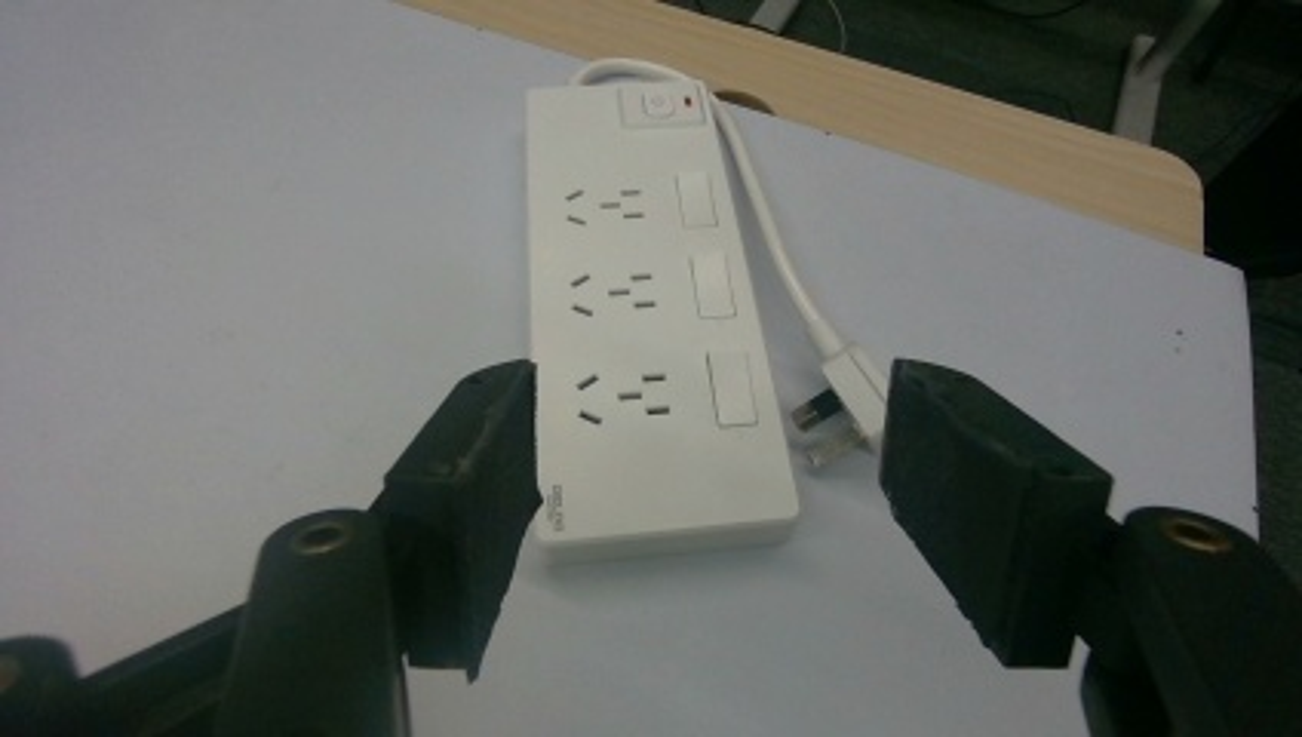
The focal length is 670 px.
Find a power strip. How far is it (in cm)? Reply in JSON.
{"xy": [667, 480], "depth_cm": 21.8}
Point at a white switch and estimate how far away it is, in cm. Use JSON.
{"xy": [729, 360], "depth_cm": 23.9}
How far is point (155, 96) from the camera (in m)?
0.34
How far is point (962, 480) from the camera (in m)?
0.08
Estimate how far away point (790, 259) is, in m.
0.29
